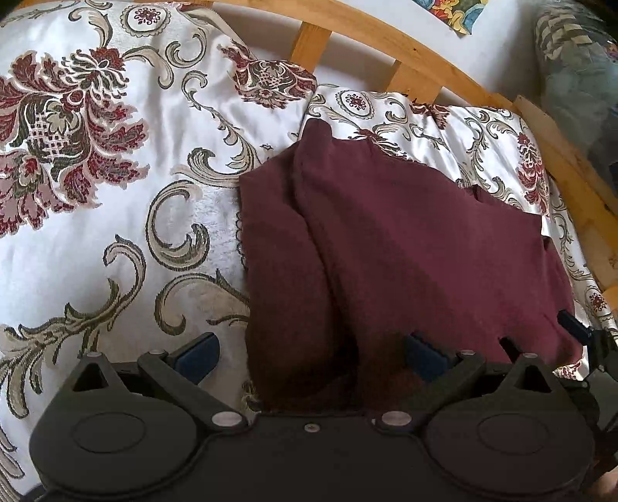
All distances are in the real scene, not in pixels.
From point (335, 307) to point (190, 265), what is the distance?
0.092 meters

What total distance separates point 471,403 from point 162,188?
216mm

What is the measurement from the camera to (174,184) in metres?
0.192

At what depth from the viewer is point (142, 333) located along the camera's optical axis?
13.5 cm

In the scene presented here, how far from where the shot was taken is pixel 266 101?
1.020ft

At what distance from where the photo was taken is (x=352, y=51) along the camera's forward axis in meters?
0.399

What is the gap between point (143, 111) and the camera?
0.195 meters

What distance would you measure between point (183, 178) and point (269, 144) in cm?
10.8

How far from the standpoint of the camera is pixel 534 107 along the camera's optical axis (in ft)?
1.614

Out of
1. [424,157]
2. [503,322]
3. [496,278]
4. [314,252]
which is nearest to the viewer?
[314,252]

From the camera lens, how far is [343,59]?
411 millimetres

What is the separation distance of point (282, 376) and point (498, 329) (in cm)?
21.4

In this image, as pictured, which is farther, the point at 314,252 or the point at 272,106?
the point at 272,106

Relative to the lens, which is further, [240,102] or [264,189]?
[240,102]

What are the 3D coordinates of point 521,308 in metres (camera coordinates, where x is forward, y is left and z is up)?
(0.266, -0.239, -0.047)

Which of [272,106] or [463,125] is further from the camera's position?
[463,125]

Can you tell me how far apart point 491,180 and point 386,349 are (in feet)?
1.297

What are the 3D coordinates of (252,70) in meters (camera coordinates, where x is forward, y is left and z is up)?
(0.313, 0.079, 0.260)

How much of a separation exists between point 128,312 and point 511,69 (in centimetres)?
91.6

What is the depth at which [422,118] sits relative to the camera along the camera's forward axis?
0.413 metres

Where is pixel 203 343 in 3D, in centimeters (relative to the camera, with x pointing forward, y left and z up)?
(12.3, 5.0, -3.5)

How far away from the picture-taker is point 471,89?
1.544 ft

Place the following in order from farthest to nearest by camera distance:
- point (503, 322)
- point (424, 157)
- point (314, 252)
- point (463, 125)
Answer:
point (463, 125) → point (424, 157) → point (503, 322) → point (314, 252)
